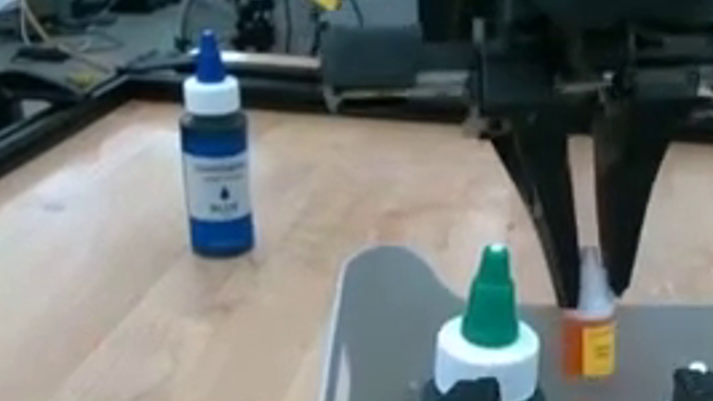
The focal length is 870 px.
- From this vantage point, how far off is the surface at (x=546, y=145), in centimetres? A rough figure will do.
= 29
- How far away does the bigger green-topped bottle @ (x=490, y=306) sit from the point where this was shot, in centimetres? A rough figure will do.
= 23
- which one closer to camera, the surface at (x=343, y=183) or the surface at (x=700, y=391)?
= surface at (x=700, y=391)
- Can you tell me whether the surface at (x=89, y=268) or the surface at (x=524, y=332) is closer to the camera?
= surface at (x=524, y=332)
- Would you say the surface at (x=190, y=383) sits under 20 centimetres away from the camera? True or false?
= false
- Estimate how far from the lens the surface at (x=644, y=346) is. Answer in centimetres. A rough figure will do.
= 32
